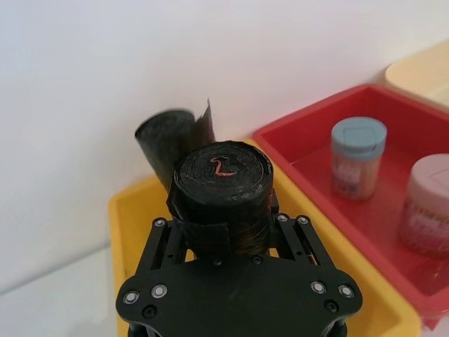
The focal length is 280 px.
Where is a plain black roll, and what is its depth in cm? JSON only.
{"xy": [219, 201], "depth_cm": 10.1}
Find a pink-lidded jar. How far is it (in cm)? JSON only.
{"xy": [424, 220], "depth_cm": 21.5}
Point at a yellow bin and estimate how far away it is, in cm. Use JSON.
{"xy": [395, 315], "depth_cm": 15.9}
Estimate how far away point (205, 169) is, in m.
0.117
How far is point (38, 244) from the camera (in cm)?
32.2
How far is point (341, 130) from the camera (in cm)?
26.7
